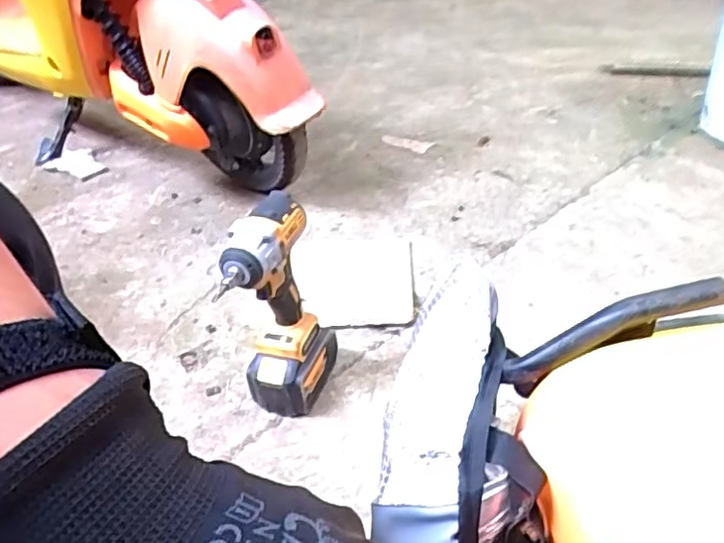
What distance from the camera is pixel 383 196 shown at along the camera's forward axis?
1.198m

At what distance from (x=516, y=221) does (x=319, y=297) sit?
1.223 ft

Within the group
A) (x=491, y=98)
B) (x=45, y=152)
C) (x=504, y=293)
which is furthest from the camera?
(x=491, y=98)

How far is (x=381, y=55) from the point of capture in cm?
185.5

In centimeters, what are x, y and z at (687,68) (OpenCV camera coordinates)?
(88.7, -55.2, 168.7)

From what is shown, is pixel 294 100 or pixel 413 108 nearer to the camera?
pixel 294 100

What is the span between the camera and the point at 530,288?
955mm

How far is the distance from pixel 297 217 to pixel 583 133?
3.009ft

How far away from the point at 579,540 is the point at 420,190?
2.839 feet

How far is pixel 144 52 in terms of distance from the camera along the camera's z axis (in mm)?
1107

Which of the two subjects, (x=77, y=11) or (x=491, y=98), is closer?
(x=77, y=11)

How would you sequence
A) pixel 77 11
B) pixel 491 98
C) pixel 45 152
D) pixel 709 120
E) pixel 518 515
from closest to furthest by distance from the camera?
1. pixel 518 515
2. pixel 77 11
3. pixel 709 120
4. pixel 45 152
5. pixel 491 98

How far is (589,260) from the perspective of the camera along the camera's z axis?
3.297 feet

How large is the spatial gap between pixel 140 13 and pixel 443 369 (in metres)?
0.912

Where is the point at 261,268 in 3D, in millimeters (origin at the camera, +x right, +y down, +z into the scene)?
(-105, -4, 647)

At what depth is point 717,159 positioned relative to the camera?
1.264m

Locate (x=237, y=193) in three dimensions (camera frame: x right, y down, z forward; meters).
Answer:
(-0.253, -0.158, 1.263)

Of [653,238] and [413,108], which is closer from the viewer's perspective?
[653,238]

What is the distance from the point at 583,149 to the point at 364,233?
0.536m

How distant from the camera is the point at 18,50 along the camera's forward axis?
1.385 m

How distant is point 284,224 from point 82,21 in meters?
0.765

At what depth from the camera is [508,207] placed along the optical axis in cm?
113.8

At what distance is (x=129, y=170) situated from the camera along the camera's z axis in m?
1.389
